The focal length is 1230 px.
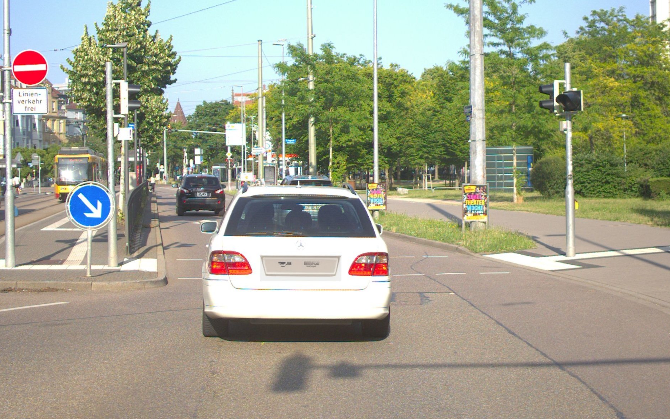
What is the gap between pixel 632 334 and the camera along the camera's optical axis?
38.6ft

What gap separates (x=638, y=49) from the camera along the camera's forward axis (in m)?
79.6

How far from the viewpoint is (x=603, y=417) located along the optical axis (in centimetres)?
795

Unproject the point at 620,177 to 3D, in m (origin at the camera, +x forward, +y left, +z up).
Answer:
(55.52, -12.94, 1.43)

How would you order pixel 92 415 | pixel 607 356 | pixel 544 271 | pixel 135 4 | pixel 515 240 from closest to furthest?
pixel 92 415 → pixel 607 356 → pixel 544 271 → pixel 515 240 → pixel 135 4

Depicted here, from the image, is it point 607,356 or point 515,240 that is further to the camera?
point 515,240

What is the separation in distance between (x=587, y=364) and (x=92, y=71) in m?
25.3

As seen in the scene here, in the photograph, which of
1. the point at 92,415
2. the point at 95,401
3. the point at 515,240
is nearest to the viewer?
the point at 92,415

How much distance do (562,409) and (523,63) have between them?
41.5 metres

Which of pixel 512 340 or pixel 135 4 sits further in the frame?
pixel 135 4

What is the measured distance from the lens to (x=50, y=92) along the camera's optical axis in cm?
2070

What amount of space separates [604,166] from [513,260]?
116 ft

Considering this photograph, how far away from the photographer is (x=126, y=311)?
1382 cm

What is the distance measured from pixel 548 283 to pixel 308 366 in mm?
7922

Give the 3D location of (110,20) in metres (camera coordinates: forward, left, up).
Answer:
(34.05, 6.24, 5.21)

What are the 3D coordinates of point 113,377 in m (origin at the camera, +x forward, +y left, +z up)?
(9.28, 1.68, -1.27)

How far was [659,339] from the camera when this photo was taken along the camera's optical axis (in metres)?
11.5

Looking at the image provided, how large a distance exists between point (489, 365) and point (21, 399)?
3770mm

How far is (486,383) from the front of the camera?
361 inches

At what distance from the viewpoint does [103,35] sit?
32.8m

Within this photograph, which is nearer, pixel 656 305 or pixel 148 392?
pixel 148 392

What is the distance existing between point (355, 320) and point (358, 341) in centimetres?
91

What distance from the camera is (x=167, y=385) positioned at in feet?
29.3
